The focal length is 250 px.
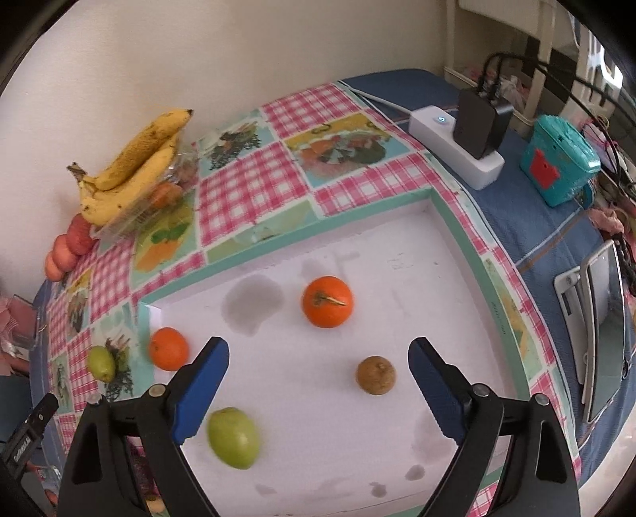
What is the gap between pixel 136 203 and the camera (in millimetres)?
234

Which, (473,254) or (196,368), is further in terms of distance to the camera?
(473,254)

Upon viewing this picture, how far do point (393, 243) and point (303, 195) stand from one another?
0.316 feet

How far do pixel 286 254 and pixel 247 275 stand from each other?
0.041 m

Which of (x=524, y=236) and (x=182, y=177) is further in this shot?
(x=182, y=177)

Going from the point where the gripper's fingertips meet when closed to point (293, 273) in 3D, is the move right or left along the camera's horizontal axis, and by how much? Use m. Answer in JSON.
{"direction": "left", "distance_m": 0.020}

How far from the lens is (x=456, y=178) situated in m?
0.211

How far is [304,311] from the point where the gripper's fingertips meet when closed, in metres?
0.039

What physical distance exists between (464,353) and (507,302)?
0.201ft

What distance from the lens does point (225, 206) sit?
0.246m

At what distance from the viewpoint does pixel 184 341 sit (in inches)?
7.28

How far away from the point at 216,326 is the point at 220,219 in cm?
11.2

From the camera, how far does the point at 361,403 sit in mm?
155

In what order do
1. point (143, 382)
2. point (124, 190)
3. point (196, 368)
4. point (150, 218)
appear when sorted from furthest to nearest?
point (150, 218)
point (124, 190)
point (143, 382)
point (196, 368)

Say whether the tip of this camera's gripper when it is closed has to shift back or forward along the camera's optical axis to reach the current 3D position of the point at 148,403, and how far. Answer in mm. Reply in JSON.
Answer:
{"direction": "back", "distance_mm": 71}

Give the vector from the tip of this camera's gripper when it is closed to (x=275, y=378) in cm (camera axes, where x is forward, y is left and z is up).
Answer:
(4.4, 3.3, -4.4)

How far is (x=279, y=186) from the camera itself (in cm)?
23.9

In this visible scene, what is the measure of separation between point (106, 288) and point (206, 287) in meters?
0.206

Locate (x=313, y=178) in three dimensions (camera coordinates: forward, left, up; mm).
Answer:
(232, 4, 95)

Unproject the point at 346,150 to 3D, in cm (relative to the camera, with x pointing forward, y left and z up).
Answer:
(24.2, -3.2, 13.4)

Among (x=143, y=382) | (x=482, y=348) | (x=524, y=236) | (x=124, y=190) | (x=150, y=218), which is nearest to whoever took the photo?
(x=482, y=348)

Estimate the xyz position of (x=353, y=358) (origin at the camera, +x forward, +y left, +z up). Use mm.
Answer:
(168, -26, -62)

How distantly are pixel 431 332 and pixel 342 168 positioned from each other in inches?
6.87

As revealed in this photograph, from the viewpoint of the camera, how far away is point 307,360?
17.4 centimetres

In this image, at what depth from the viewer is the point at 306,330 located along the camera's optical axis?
7.21 inches

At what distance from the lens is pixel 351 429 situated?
149 mm

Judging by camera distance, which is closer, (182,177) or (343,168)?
(343,168)
